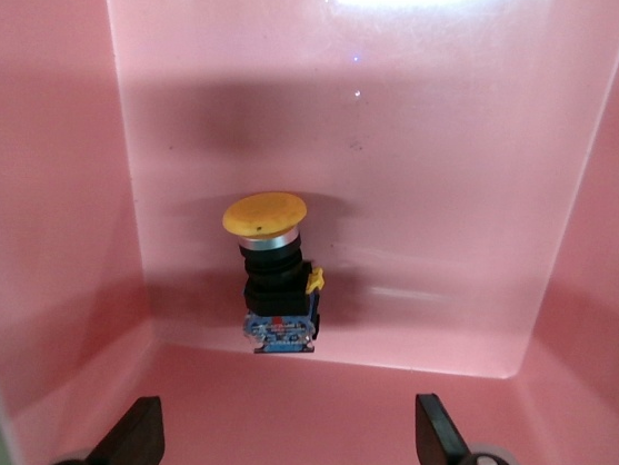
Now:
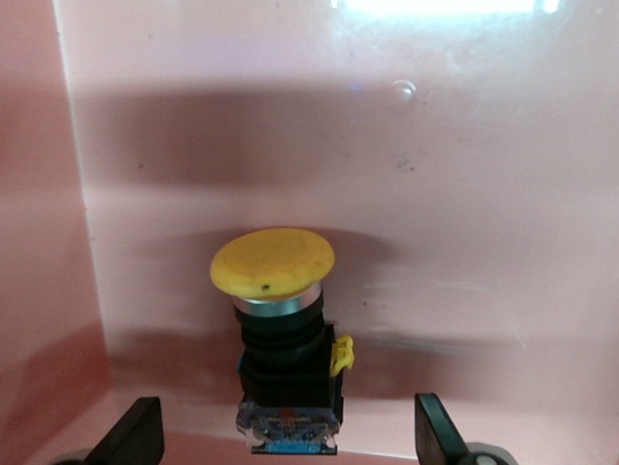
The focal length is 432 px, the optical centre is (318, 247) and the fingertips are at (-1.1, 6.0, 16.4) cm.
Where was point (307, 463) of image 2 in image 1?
[294, 361]
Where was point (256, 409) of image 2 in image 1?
[256, 319]
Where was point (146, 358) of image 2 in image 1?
[175, 291]
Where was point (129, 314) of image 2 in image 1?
[163, 258]
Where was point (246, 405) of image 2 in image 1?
[249, 316]
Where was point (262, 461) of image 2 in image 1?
[262, 361]
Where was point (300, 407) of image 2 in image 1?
[286, 316]
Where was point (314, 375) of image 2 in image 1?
[295, 292]
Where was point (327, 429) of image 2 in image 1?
[306, 333]
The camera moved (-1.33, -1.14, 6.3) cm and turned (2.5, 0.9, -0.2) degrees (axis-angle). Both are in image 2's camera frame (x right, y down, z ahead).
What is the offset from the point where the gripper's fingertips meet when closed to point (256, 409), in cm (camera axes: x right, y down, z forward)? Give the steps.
Same point in image 1: (256, 319)
Lens distortion: small
Without the rotation = (256, 319) rotated by (-2.5, -0.9, 0.2) degrees = (248, 338)
Shift in y = 338 − 409 = -71 px
Pixels from centre = 338 − 247 = 91 px
Depth = (focal length × move down − pixels from centre × move ahead) / shift = (432 × (-1.14) − 91 × 6.3) / (-71) = (-492.48 − 573.3) / (-71) = -1065.78 / (-71) = 15.0 cm
Right of the camera = (x − centre x) × depth / focal length = (256 − 318) × 15.0 / 432 = -2.2 cm
Down from the camera = (y − centre y) × depth / focal length = (409 − 247) × 15.0 / 432 = 5.6 cm
From the fingertips = (right, down, depth) − fingertips = (-2.2, 5.6, 15.0) − (-1.1, 6.0, 16.4) = (-1.1, -0.4, -1.4) cm
Between the fingers? yes
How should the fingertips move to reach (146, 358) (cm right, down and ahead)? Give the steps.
Same point in image 1: (175, 291)
Lens distortion: small
Without the rotation = (175, 291) rotated by (-2.5, -0.9, 0.2) degrees = (166, 310)
Shift in y = 310 − 358 = -48 px
Pixels from centre = 310 − 247 = 63 px
Depth = (focal length × move down − pixels from centre × move ahead) / shift = (432 × (-1.14) − 63 × 6.3) / (-48) = (-492.48 − 396.9) / (-48) = -889.38 / (-48) = 18.5 cm
Right of the camera = (x − centre x) × depth / focal length = (146 − 318) × 18.5 / 432 = -7.4 cm
Down from the camera = (y − centre y) × depth / focal length = (358 − 247) × 18.5 / 432 = 4.8 cm
From the fingertips = (right, down, depth) − fingertips = (-7.4, 4.8, 18.5) − (-1.1, 6.0, 16.4) = (-6.3, -1.2, 2.1) cm
Between the fingers? no
